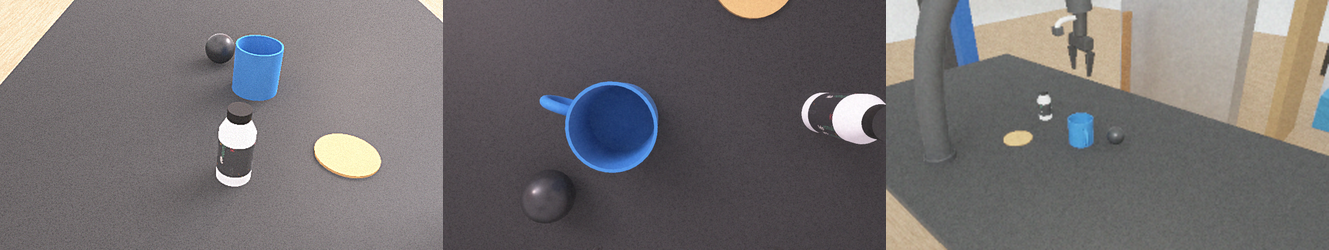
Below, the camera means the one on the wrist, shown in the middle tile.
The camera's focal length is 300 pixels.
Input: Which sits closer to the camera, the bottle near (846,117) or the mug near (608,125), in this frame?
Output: the bottle
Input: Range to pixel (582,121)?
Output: roughly 30.7 centimeters
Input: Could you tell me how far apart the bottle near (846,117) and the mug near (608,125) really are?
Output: roughly 23.6 centimeters
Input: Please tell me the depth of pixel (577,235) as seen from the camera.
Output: roughly 36.2 centimeters
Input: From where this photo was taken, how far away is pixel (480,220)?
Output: roughly 35.8 centimeters
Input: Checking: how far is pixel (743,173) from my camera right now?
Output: roughly 35.5 centimeters
